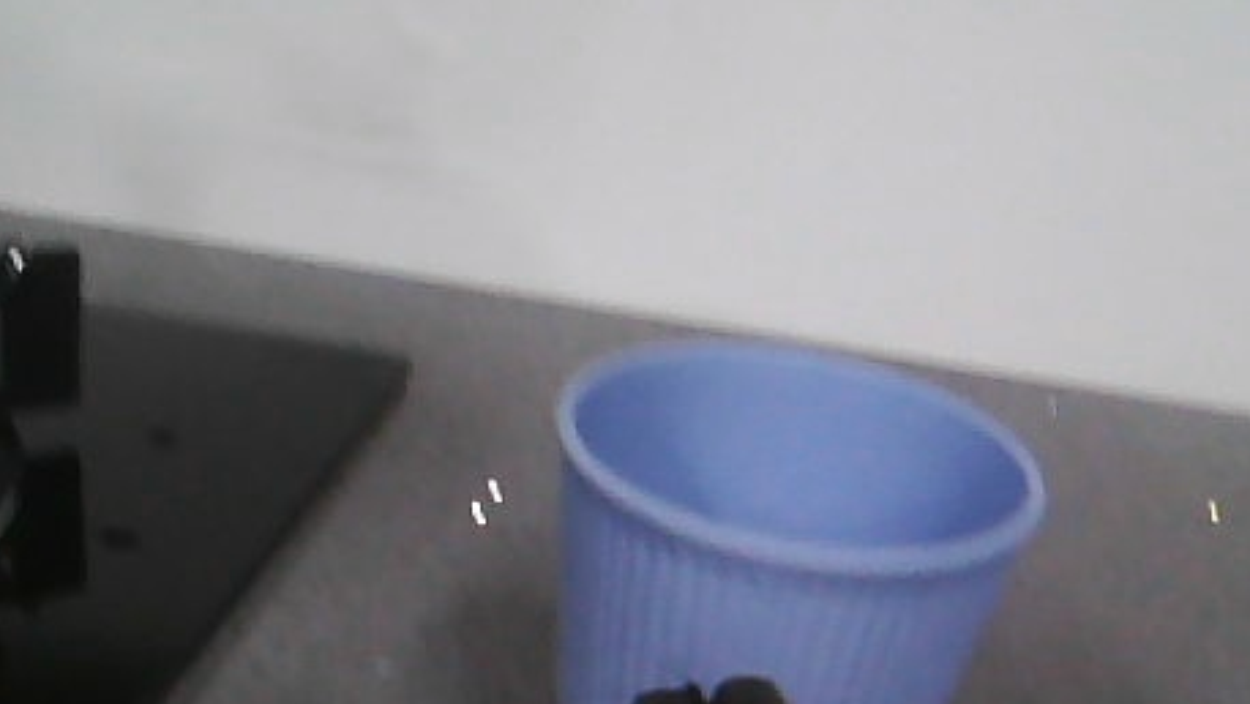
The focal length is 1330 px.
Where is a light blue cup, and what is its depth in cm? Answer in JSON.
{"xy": [803, 519], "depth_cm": 27.5}
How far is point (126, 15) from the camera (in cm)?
52.0
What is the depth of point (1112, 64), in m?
0.525
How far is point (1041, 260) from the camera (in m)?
0.556
